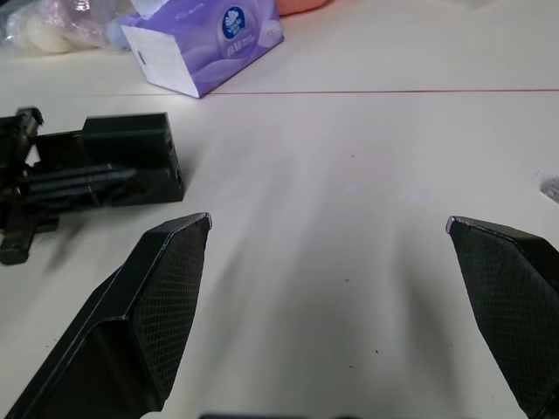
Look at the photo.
The point at column 166, row 87 is at a depth of 31.9 cm.
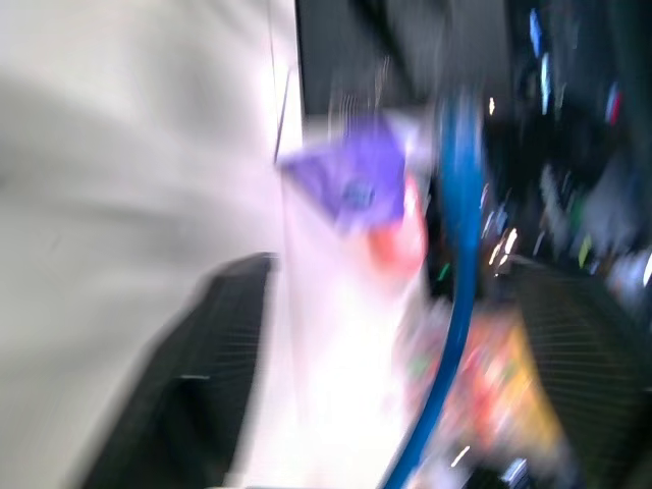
The point at column 422, row 418 is at a depth of 9.5 cm.
